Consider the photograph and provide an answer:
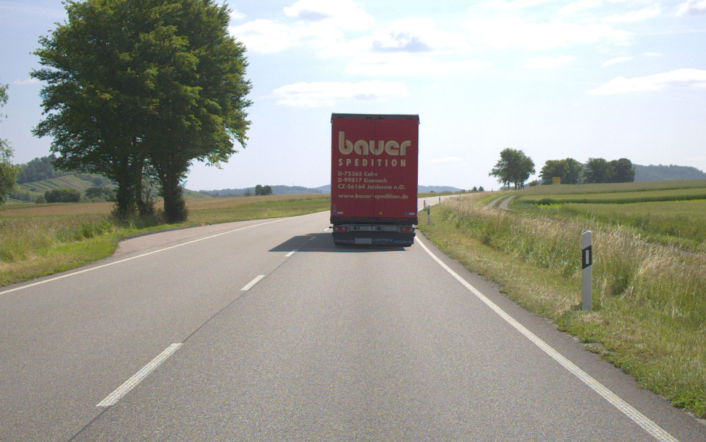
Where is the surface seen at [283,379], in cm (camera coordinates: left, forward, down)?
(58, 1108, 133)

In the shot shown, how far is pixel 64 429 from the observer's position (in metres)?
8.61

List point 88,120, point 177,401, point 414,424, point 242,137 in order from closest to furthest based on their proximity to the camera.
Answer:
point 414,424
point 177,401
point 88,120
point 242,137

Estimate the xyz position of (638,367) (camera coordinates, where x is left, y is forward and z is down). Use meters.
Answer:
(-2.58, 11.85, 1.32)

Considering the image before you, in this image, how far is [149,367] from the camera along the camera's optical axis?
11737mm

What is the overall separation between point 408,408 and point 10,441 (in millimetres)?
2876

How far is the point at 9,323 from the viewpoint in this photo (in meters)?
15.9

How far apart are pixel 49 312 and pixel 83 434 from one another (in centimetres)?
909

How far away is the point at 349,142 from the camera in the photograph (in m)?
37.4

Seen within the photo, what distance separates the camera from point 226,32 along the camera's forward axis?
67.7 meters

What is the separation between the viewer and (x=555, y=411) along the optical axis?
9.63 metres

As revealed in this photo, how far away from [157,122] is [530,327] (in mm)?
54247

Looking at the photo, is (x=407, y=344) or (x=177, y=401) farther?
(x=407, y=344)

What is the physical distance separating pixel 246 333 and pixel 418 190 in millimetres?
22980

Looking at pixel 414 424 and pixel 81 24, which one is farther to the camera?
pixel 81 24

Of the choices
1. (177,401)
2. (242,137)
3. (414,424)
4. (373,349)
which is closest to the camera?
(414,424)

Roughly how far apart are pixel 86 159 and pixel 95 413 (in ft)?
192

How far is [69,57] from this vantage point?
214 feet

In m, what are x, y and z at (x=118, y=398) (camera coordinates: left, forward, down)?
(1.78, 9.94, 1.34)

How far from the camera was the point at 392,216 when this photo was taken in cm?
3751

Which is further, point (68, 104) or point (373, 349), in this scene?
point (68, 104)

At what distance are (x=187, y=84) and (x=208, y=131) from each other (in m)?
2.63

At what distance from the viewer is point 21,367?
465 inches
